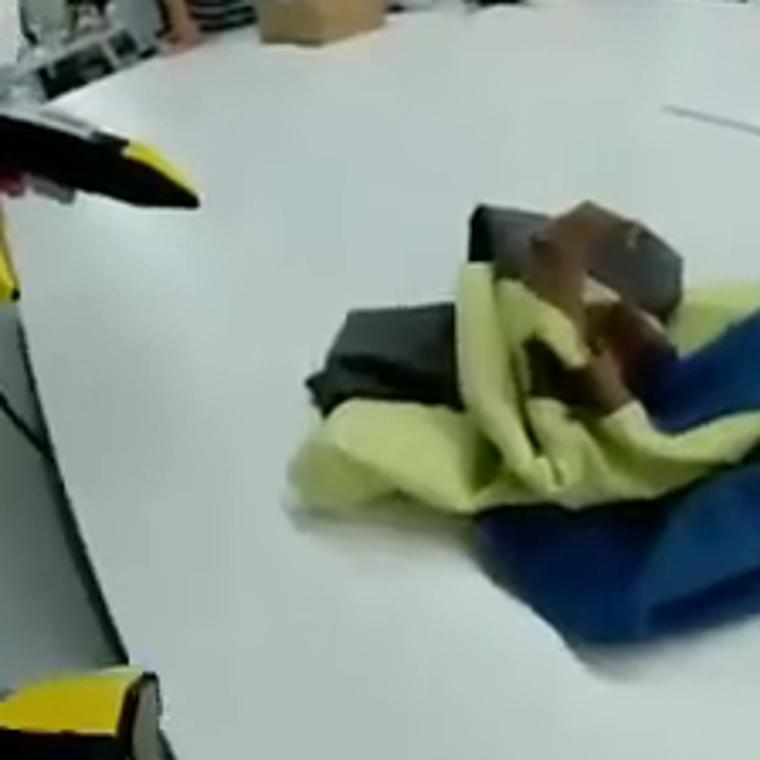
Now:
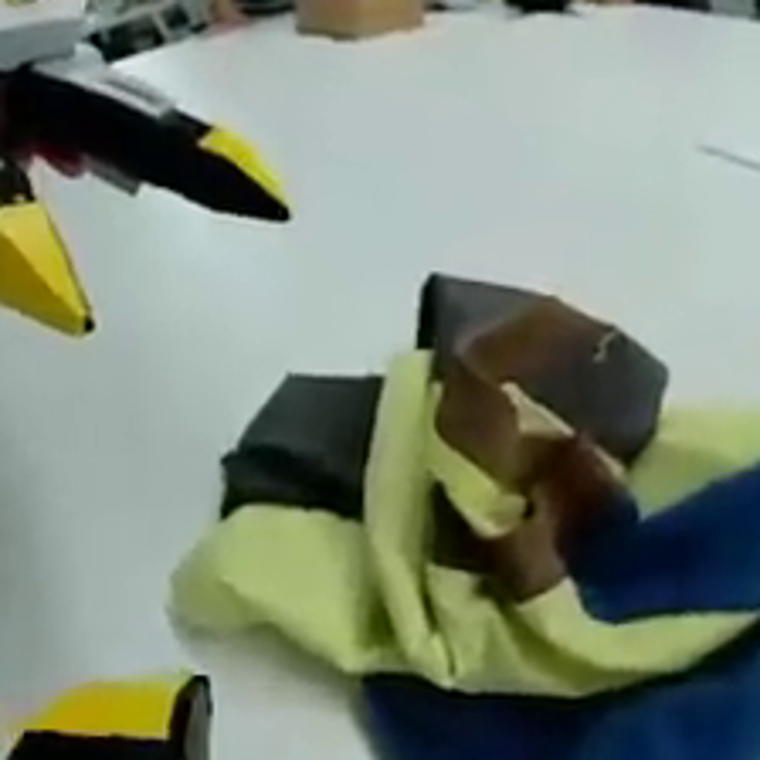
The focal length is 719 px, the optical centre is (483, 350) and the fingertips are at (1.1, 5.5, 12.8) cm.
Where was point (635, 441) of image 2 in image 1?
[667, 303]
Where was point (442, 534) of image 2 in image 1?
[537, 374]
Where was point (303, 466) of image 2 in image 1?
[390, 367]
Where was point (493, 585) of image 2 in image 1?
[580, 412]
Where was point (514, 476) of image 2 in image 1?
[583, 331]
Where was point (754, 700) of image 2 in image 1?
out of view
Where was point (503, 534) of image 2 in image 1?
[586, 364]
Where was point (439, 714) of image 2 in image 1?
[542, 534]
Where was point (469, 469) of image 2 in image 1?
[557, 314]
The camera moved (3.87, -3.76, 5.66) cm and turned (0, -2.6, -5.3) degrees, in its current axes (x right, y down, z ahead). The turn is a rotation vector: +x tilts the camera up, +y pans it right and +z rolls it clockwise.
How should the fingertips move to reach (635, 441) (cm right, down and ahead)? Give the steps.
In image 1: (667, 303)
Lens distortion: small
With the camera's turn undone = (667, 303) rotated by (0, 2.6, 5.3) degrees = (706, 321)
Shift in y = 321 - 441 = -120 px
Pixels from centre = 321 - 350 = -29 px
Depth = (focal length * move down - pixels from centre * move ahead) / shift = (719 * (-3.76) - (-29) * 5.66) / (-120) = (-2703.44 - (-164.14)) / (-120) = -2539.3 / (-120) = 21.2 cm
Right of the camera = (x - centre x) * depth / focal length = (635 - 483) * 21.2 / 719 = 4.5 cm
Down from the camera = (y - centre y) * depth / focal length = (441 - 350) * 21.2 / 719 = 2.7 cm
Offset = (right, down, depth) - fingertips = (4.5, 2.7, 21.2) - (1.1, 5.5, 12.8) = (3.4, -2.8, 8.4) cm
Would the fingertips close on that exact spot? no
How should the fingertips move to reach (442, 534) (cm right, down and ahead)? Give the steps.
In image 1: (537, 374)
Lens distortion: small
With the camera's turn undone = (537, 374) rotated by (0, 2.6, 5.3) degrees = (567, 381)
Shift in y = 381 - 534 = -153 px
Pixels from centre = 381 - 350 = 31 px
Depth = (focal length * move down - pixels from centre * move ahead) / shift = (719 * (-3.76) - 31 * 5.66) / (-153) = (-2703.44 - 175.46) / (-153) = -2878.9 / (-153) = 18.8 cm
Right of the camera = (x - centre x) * depth / focal length = (442 - 483) * 18.8 / 719 = -1.1 cm
Down from the camera = (y - centre y) * depth / focal length = (534 - 350) * 18.8 / 719 = 4.8 cm
Offset = (right, down, depth) - fingertips = (-1.1, 4.8, 18.8) - (1.1, 5.5, 12.8) = (-2.2, -0.7, 6.0) cm
Would the fingertips close on that exact spot? no
